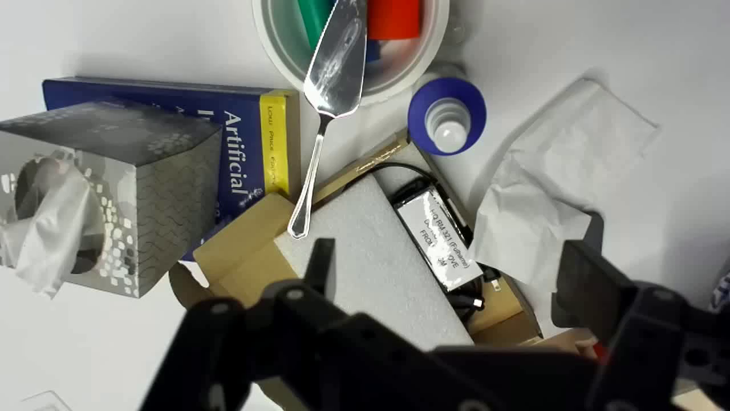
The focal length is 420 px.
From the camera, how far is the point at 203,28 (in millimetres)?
384

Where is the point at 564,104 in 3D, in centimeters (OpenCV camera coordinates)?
(17.8, -9.3, 37.9)

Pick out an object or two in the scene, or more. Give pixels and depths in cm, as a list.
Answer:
- white bowl (264, 27): 33.3 cm
- cake server (337, 75): 33.3 cm

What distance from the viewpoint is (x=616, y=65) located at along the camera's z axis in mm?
366

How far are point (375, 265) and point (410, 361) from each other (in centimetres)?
32.8

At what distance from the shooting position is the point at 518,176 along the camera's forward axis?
1.270ft

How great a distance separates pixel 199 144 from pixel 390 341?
30.0 cm

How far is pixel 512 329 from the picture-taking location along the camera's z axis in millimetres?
464

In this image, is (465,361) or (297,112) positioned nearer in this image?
(465,361)

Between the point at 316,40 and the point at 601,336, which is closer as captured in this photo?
the point at 601,336

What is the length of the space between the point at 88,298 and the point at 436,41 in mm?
525

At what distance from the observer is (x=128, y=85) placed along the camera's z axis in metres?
0.381

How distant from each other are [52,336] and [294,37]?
1.754 feet

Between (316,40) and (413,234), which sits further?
(413,234)

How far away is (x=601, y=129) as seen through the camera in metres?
0.386

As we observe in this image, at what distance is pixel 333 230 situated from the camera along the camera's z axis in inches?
15.77

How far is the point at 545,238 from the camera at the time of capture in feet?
1.290

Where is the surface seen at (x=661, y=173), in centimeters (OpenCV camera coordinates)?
(27.9, -3.2, 39.9)
